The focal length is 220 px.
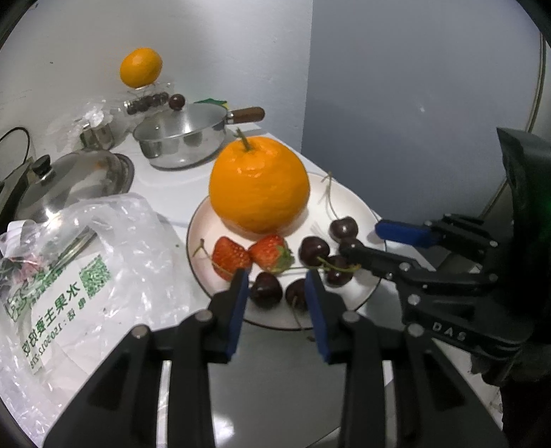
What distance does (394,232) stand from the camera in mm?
166

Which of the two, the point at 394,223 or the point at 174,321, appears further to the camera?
the point at 394,223

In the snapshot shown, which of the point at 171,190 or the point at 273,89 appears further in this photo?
the point at 273,89

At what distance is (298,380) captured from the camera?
0.447 ft

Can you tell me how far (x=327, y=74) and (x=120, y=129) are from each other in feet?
1.738

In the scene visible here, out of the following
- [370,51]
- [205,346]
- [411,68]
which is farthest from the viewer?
[370,51]

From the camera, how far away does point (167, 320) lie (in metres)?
0.137

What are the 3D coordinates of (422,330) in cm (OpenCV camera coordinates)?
(5.6, 4.1, 6.2)

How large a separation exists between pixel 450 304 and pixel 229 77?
2.301 ft

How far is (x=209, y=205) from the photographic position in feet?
0.723

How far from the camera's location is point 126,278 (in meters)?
0.173

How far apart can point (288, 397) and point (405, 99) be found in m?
0.443

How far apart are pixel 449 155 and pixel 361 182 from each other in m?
0.229

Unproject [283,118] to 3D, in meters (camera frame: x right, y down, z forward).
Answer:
(0.028, -0.392, 0.741)

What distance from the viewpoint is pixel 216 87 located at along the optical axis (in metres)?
0.538

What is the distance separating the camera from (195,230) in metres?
0.196

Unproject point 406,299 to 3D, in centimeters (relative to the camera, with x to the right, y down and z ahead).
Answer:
(7.1, 4.1, 9.7)

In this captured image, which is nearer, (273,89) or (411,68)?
(411,68)

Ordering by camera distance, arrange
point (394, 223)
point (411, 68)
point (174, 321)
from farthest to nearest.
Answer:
point (411, 68) > point (394, 223) > point (174, 321)

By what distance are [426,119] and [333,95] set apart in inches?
8.79

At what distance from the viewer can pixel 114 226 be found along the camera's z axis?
6.57 inches

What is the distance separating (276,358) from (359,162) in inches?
17.01

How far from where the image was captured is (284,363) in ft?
0.479
